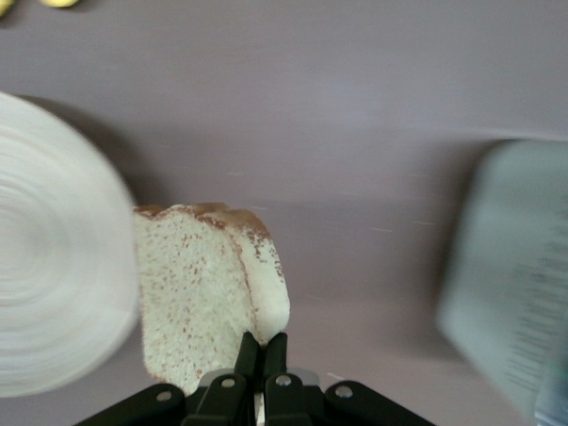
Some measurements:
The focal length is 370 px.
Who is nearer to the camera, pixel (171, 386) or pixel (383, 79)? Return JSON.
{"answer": "pixel (171, 386)"}

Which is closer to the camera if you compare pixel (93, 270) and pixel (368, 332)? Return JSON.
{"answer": "pixel (93, 270)"}

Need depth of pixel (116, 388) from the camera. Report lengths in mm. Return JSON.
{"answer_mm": 434}

